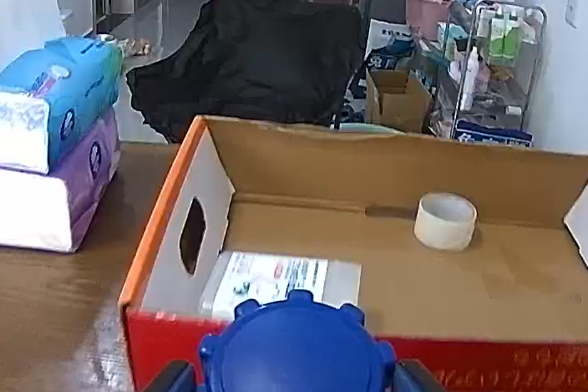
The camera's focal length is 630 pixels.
### Which way should the tape roll slide to get farther from the centre of the photo, right or left?
Right.

### Drag the tape roll horizontally toward the nearest side edge of the frame. Which of its sides is at the front, left or right?
Right.

### If a photographer sorted just the tape roll and the blue gear-shaped cap @ (292, 384) into near and far layers, would the tape roll go in the foreground or the background?
The background.

### With only the camera's flash as light, would the blue gear-shaped cap @ (292, 384) receive more flash light than the tape roll?
Yes.

### After spinning the image a full circle, would the red-orange cardboard box @ (468, 375) lie right or left of centre?
Right.

